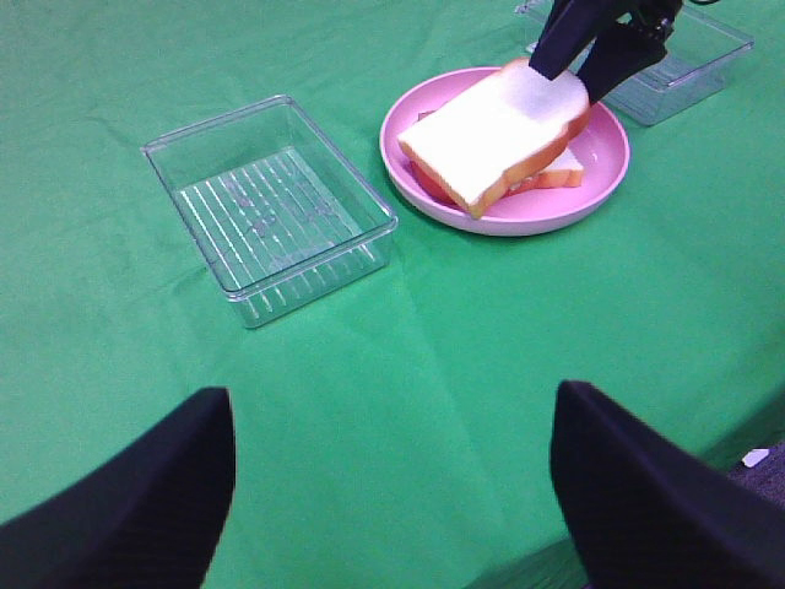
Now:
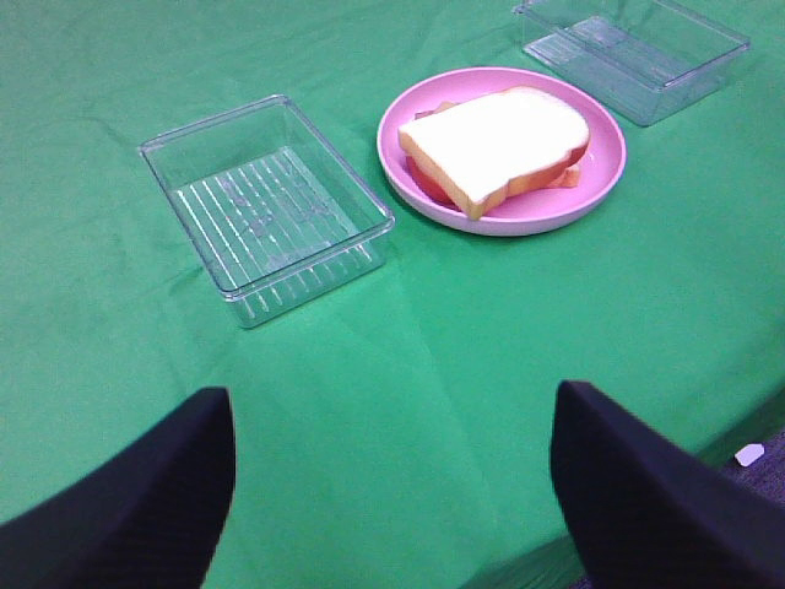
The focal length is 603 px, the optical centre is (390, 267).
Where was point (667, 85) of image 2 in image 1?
[671, 84]
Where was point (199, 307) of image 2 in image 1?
[203, 307]
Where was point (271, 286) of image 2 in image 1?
[275, 286]
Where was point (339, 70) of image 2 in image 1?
[341, 70]
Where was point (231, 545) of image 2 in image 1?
[235, 545]
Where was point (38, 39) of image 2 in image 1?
[41, 40]
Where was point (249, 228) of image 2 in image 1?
[252, 229]
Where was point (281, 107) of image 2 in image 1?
[284, 107]
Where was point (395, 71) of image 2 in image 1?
[398, 71]
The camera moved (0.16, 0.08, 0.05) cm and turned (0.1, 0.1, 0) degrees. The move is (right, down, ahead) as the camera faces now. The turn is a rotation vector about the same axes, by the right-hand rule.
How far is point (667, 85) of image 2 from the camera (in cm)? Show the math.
Match in image 1: (671, 84)
Lens distortion: small
With the camera's turn undone = (671, 84) rotated by (-0.1, -0.1, 0) degrees = (670, 85)
Shift in x = 670 - 667 = 3 px, too small to triangulate
Estimated depth ≈ 54.5 cm
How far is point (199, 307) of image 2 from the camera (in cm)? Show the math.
Match in image 1: (203, 307)
Lens distortion: small
With the camera's turn undone = (203, 307) rotated by (-0.1, -0.1, 0) degrees = (202, 308)
Shift in x = 202 - 199 = 3 px, too small to triangulate
Estimated depth ≈ 44.9 cm
